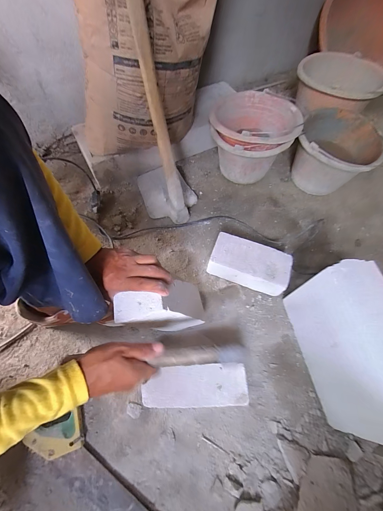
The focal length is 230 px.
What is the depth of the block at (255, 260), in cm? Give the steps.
Opposite edges: (211, 251), (290, 278)
True size ~ 22.2 cm
Size in the image = sqrt((290 - 211)**2 + (278 - 251)**2) = 83 px
Depth = focal length * true size / size in the image = 230 * 22.2 / 83 = 61.5 cm
